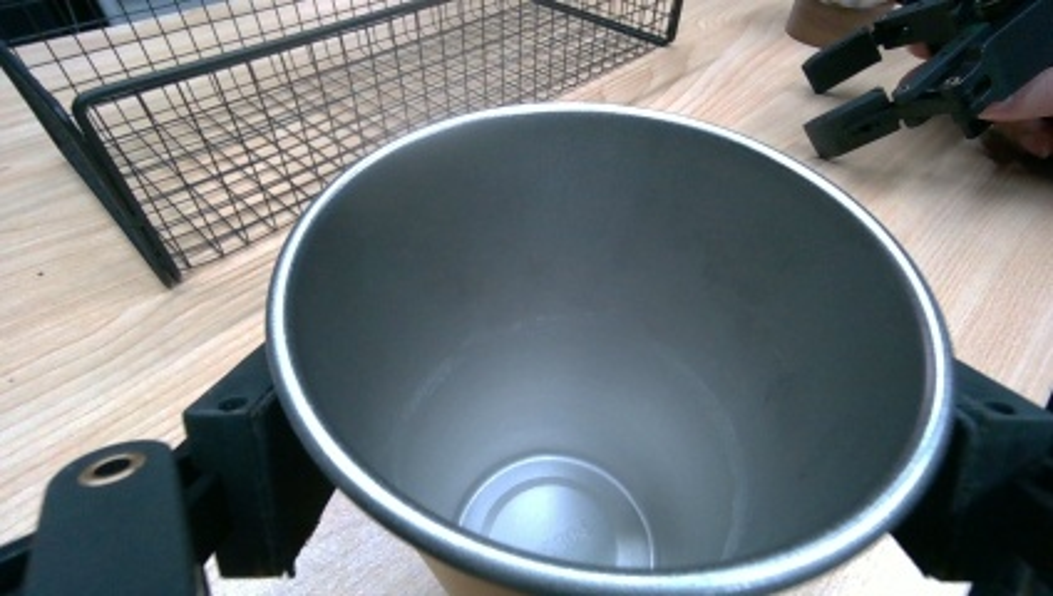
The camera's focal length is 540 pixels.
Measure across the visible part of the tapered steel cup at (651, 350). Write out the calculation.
Actual size ≈ 7.3 cm
Opposite edges: (269, 350), (949, 350)
Apparent size = 949 − 269 = 680 px
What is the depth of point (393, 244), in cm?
8.4
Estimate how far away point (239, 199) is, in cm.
26.4
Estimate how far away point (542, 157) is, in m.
0.092
